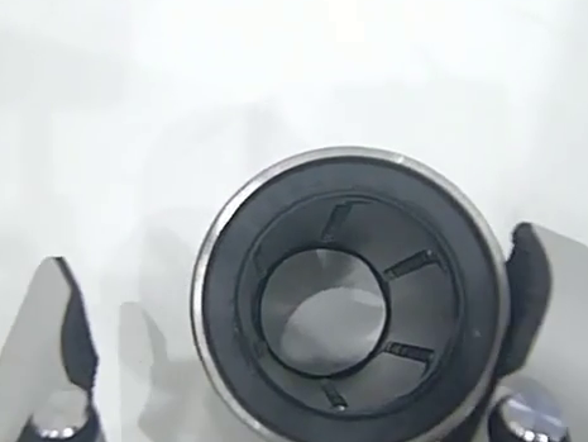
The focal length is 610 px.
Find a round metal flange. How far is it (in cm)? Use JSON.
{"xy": [348, 305], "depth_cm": 15.7}
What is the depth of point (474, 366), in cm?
8.9
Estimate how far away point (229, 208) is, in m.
0.10
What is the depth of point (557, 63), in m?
0.17
